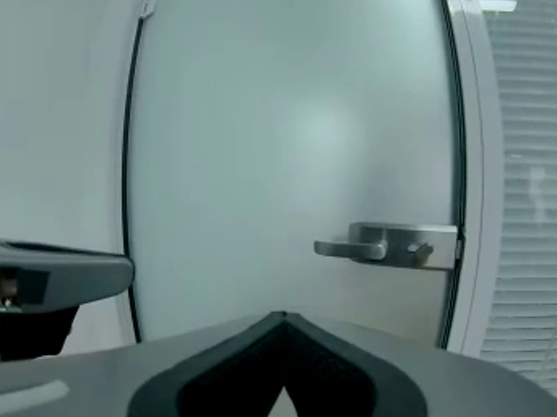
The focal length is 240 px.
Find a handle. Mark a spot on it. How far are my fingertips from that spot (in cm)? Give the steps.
Where the fingertips would meet: at (273, 314), depth ≈ 10.7 cm
Handle: at (393, 245), depth ≈ 34.5 cm
Forward = object depth - fingertip depth = 34.5 - 10.7 = 23.8 cm
Right of the fingertips ≈ 16.3 cm
Down from the fingertips ≈ 1.6 cm
Total distance = √(forward² + right² + down²) = √(23.8² + 16.3² + 1.6²) = 28.9 cm
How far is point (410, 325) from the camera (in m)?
0.349
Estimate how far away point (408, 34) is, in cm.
33.0
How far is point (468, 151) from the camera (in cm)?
28.8
